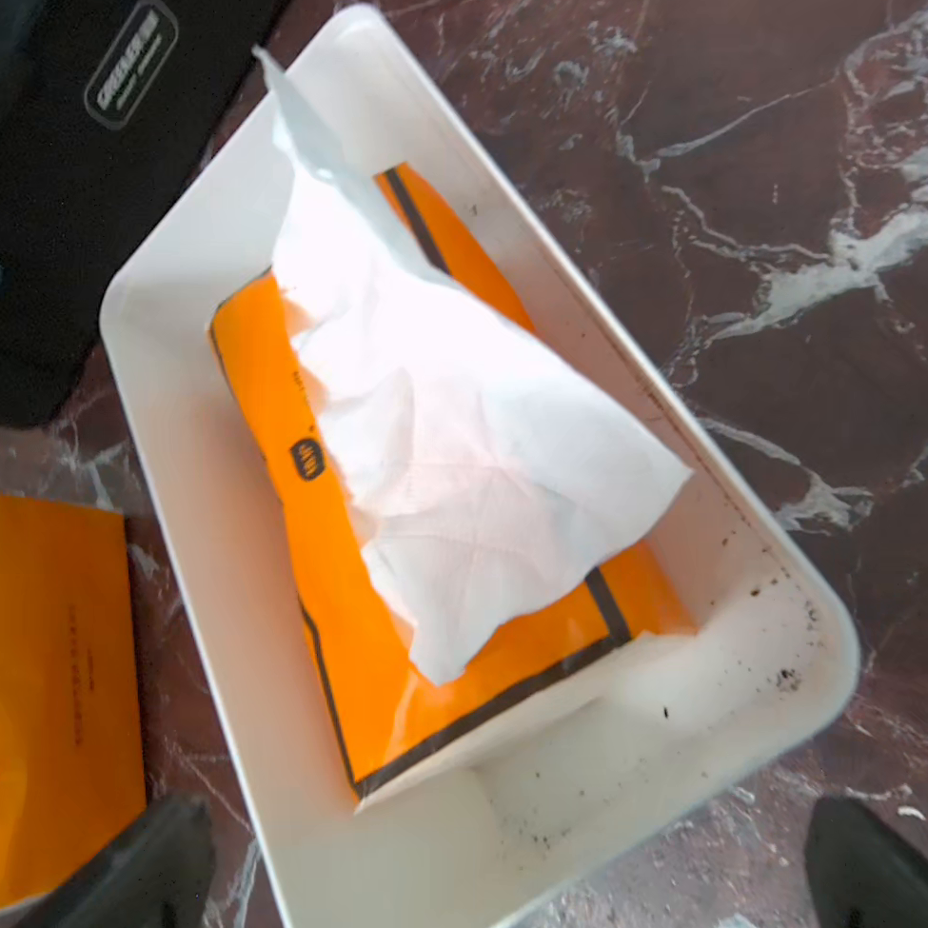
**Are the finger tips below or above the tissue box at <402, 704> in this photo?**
Below.

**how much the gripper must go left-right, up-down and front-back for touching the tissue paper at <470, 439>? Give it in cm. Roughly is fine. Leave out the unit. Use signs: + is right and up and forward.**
[-1, 3, 7]

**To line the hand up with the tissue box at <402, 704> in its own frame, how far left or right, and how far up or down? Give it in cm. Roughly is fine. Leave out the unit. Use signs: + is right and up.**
[-2, -3]

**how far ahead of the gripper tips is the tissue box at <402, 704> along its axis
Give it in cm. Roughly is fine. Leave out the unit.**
5

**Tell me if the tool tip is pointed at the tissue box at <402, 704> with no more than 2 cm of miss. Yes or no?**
No.

